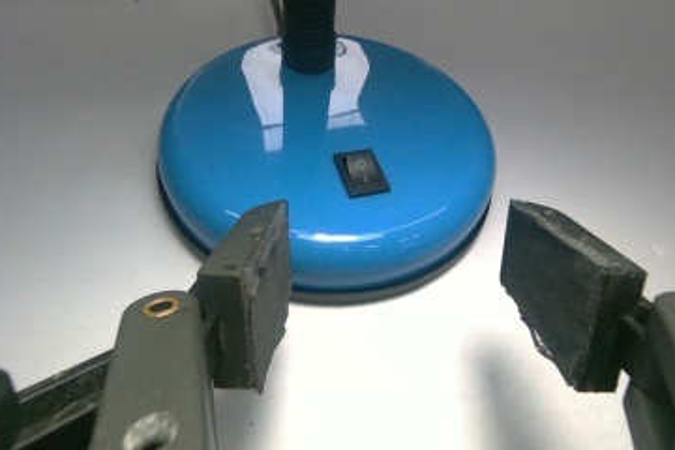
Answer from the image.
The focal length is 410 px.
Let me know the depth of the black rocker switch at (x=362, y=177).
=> 14.5 centimeters
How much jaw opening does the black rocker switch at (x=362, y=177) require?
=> 1.4 centimeters
